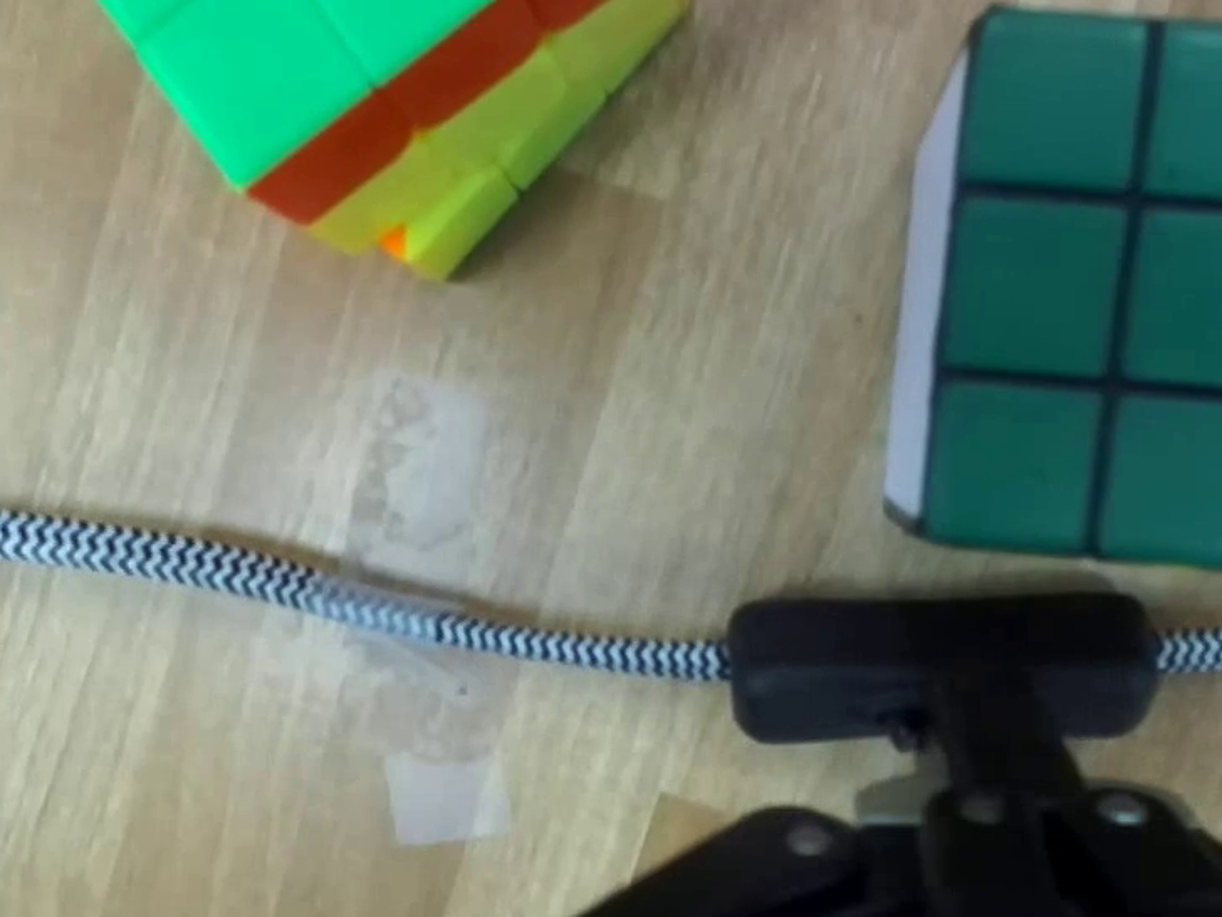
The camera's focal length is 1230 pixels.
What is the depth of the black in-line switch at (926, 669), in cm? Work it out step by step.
Actual size ≈ 5.9 cm
Edge pixels: (727, 672), (1159, 667)
Apparent size = sqrt((1159 - 727)^2 + (672 - 667)^2) = 432 px
Distance = focal length * actual size / apparent size = 1230 * 5.9 / 432 = 16.8 cm
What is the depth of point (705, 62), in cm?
17.6
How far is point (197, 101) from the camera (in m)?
0.12
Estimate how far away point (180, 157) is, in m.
0.18
